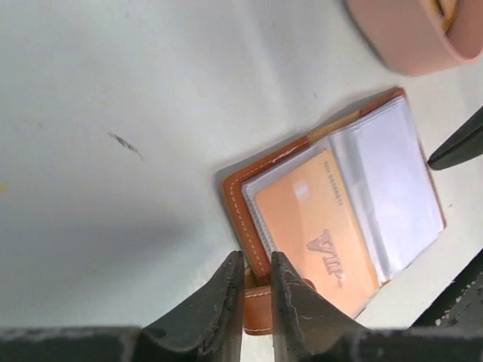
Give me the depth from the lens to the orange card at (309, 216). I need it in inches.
Approx. 7.3 in.
